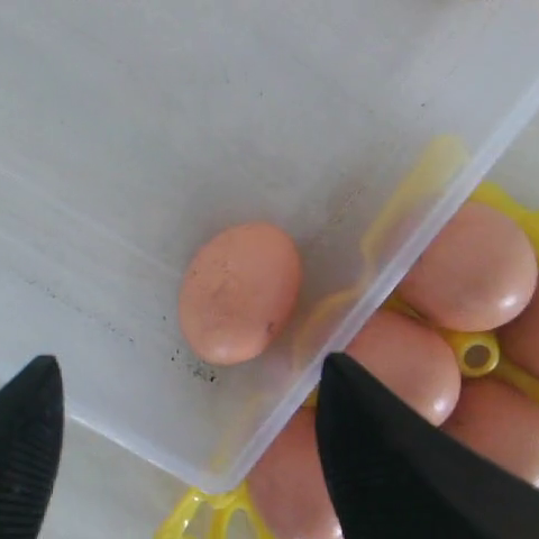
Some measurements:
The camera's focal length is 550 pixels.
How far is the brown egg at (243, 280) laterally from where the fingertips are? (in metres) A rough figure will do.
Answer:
Best guess: 0.02 m right.
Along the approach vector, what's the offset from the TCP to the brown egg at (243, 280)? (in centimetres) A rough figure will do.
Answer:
Estimated 7 cm.
